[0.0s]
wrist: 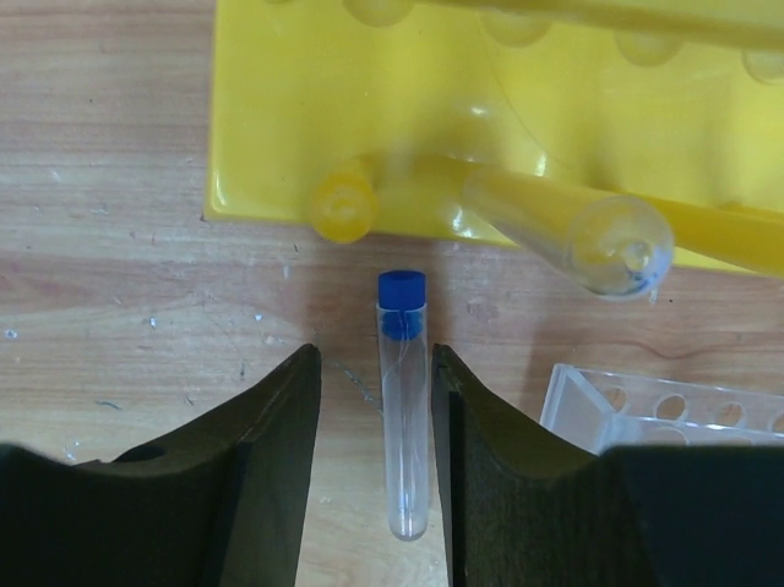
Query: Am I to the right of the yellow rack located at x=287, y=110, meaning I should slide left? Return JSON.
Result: {"estimate": true}
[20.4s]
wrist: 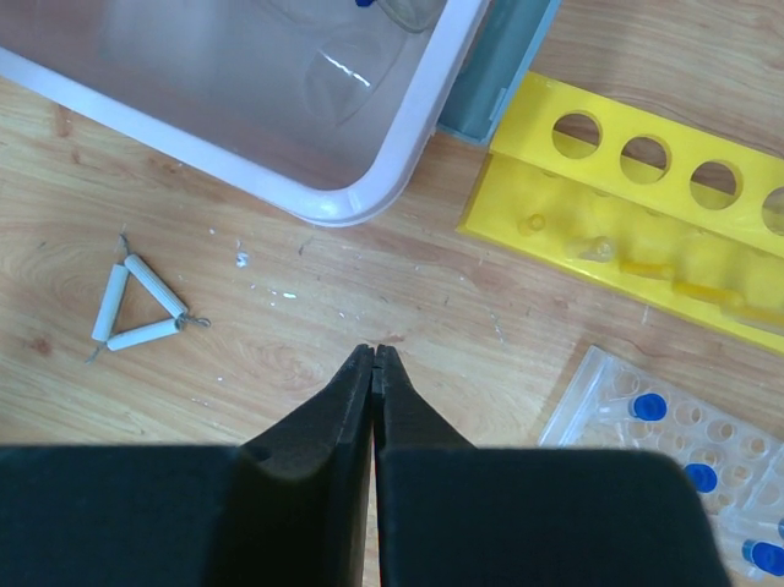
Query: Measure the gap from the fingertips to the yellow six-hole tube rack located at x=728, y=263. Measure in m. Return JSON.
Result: {"estimate_m": 0.250}
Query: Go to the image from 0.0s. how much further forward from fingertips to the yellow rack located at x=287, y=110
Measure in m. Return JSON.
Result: {"estimate_m": 0.028}
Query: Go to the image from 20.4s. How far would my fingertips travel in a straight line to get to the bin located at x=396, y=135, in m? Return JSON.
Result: {"estimate_m": 0.088}
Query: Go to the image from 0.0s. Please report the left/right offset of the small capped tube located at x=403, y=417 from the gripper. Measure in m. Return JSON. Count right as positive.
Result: {"right_m": 0.008}
